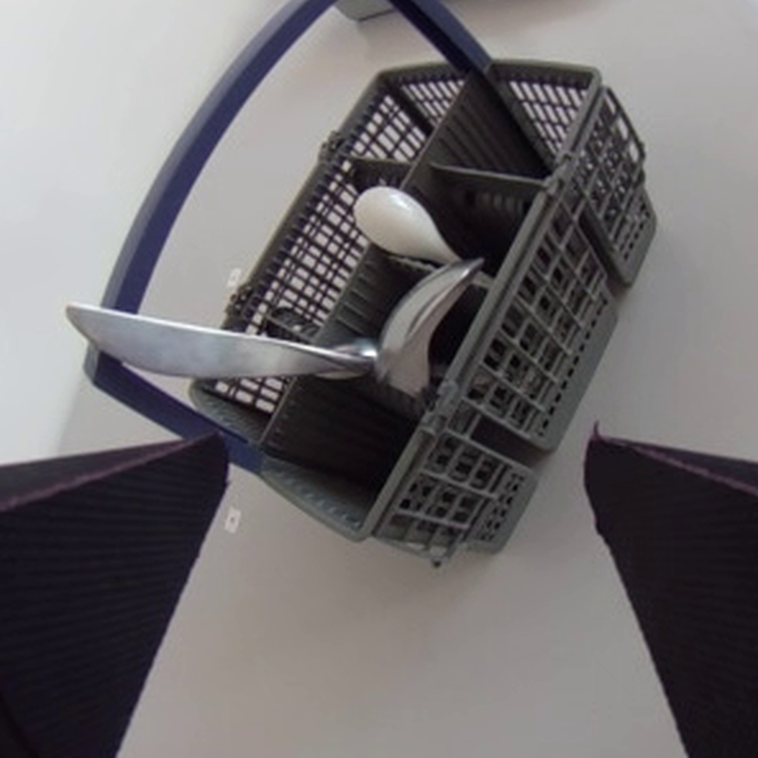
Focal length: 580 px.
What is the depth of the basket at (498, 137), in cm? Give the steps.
True size ≈ 18.5 cm
Edges: (290, 209), (593, 369)
Size in the image = sqrt((593 - 290)^2 + (369 - 209)^2) = 343 px
Depth = focal length * true size / size in the image = 580 * 18.5 / 343 = 31.3 cm
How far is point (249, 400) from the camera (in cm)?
29.0
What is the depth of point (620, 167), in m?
0.258
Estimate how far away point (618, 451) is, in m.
0.095
